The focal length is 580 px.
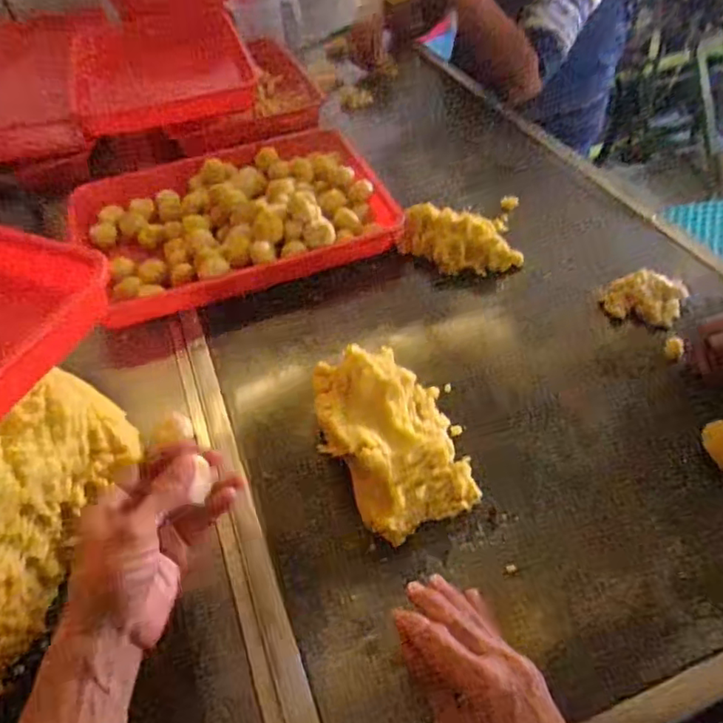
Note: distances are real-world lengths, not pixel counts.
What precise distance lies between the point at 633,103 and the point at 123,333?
192.7cm

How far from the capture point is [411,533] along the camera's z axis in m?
0.48

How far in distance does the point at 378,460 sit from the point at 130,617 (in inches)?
8.33

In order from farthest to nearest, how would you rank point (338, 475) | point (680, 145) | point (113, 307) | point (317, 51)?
point (680, 145) → point (317, 51) → point (113, 307) → point (338, 475)

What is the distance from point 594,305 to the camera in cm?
64.7

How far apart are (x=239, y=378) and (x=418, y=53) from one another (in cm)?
76.4

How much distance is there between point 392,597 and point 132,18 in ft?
3.85

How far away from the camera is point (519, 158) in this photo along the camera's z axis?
97.9 centimetres

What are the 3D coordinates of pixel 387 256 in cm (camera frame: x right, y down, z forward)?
(3.2, -13.1, 72.2)

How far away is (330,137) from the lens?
0.97m

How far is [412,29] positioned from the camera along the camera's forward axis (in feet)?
3.42

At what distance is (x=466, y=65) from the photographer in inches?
39.53

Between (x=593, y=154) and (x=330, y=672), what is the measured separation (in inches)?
46.39

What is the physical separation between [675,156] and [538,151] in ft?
3.98

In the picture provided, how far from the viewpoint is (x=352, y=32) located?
1.10 meters

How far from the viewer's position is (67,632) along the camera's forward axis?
1.142 feet

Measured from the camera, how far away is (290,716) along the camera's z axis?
0.41 m

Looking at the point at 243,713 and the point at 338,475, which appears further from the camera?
the point at 338,475

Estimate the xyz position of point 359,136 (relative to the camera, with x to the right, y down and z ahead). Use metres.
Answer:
(-0.004, -0.469, 1.205)

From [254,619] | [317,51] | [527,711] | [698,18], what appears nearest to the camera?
[527,711]

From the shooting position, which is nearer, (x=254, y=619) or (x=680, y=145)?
(x=254, y=619)

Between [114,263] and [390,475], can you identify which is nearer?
[390,475]

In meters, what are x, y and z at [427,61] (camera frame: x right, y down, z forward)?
(0.120, -0.545, 1.052)
